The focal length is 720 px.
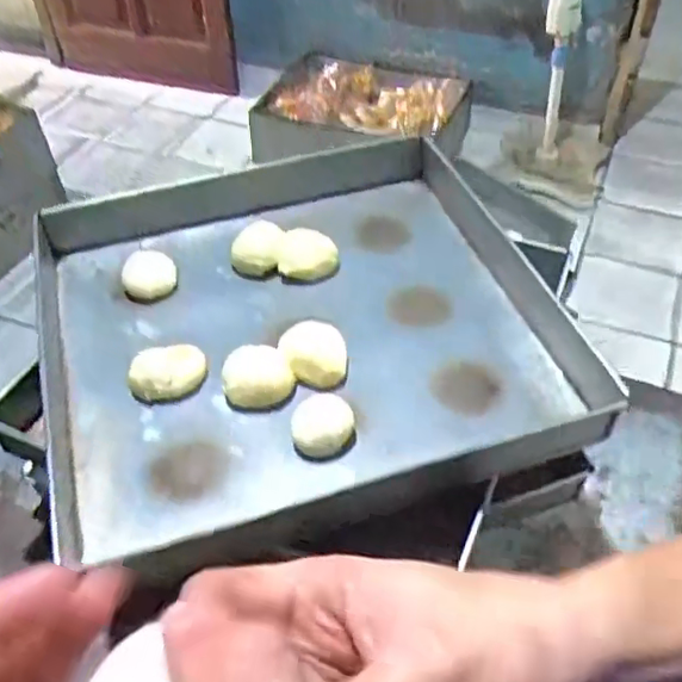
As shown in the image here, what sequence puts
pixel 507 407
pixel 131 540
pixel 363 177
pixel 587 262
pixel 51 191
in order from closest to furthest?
pixel 131 540, pixel 507 407, pixel 363 177, pixel 587 262, pixel 51 191

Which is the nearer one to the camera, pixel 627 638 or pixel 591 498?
pixel 627 638

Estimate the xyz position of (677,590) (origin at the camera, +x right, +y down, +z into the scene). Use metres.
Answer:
(0.119, 0.088, 0.255)

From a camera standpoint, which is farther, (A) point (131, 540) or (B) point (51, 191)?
(B) point (51, 191)

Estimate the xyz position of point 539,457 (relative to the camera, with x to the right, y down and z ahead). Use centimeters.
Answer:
(16.5, 9.7, 60.3)

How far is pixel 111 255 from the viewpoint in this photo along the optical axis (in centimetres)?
84.9

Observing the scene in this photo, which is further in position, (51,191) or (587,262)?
(51,191)

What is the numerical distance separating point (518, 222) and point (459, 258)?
82.4 centimetres

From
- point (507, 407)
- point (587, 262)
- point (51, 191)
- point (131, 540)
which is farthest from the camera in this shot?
point (51, 191)

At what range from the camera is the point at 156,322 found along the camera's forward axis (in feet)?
2.57

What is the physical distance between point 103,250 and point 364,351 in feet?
1.14

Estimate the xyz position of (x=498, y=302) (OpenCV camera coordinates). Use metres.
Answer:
(0.168, -0.041, 0.770)

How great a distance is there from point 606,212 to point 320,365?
205.9 centimetres

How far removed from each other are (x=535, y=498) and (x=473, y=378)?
130mm

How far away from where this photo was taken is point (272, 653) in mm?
144

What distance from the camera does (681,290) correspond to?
87.76 inches

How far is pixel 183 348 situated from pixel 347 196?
1.074 ft

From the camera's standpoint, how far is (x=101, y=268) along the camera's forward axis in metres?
0.83

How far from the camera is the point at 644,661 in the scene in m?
0.24

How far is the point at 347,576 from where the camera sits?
0.25 meters

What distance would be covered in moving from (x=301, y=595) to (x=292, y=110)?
8.920 feet

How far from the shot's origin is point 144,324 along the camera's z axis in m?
0.78

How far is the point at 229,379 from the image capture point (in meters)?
0.68
